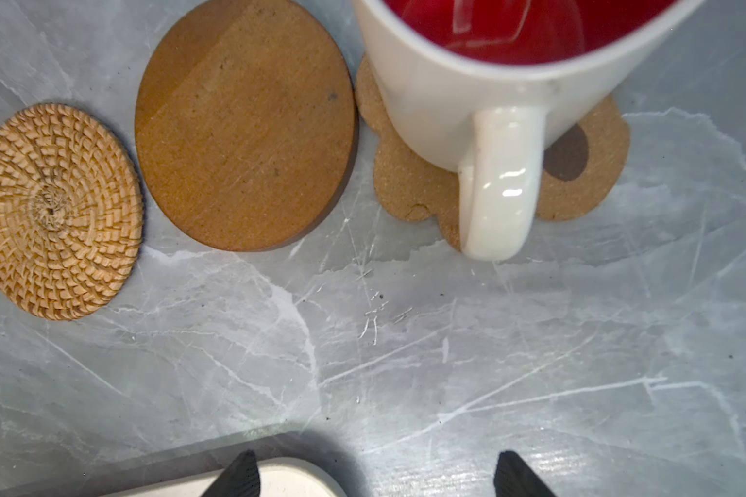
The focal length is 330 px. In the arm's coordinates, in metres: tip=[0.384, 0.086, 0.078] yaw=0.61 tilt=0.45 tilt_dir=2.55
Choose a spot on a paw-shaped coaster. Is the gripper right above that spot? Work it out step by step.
Paw-shaped coaster: pixel (588, 166)
Spot straight below the gripper: (402, 385)
Error right in the image ≈ 0.078 m
Error up in the image ≈ 0.093 m
Image right, in the arm's axes = (cos(yaw), sin(yaw)) = (cos(0.61), sin(0.61)) = (0.820, 0.573)
Image up, in the arm's axes = (-sin(yaw), cos(yaw)) = (-0.573, 0.820)
Move = error right × image right + error up × image up = 0.078 × (0.820, 0.573) + 0.093 × (-0.573, 0.820) = (0.011, 0.121) m
Goal = tip + move = (0.384, 0.086) + (0.011, 0.121) = (0.395, 0.207) m
Length of the move = √(0.011² + 0.121²) = 0.121 m
Lined up (within 0.02 m)? 0.121 ≥ 0.02, so no
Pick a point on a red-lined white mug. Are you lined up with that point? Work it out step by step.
Red-lined white mug: pixel (472, 91)
Spot straight below the gripper: (402, 385)
Error right in the image ≈ 0.024 m
Error up in the image ≈ 0.090 m
Image right, in the arm's axes = (cos(yaw), sin(yaw)) = (cos(0.61), sin(0.61)) = (0.820, 0.573)
Image up, in the arm's axes = (-sin(yaw), cos(yaw)) = (-0.573, 0.820)
Move = error right × image right + error up × image up = 0.024 × (0.820, 0.573) + 0.090 × (-0.573, 0.820) = (-0.032, 0.088) m
Goal = tip + move = (0.384, 0.086) + (-0.032, 0.088) = (0.352, 0.174) m
Length of the move = √((-0.032)² + 0.088²) = 0.094 m
Lined up (within 0.02 m)? 0.094 ≥ 0.02, so no
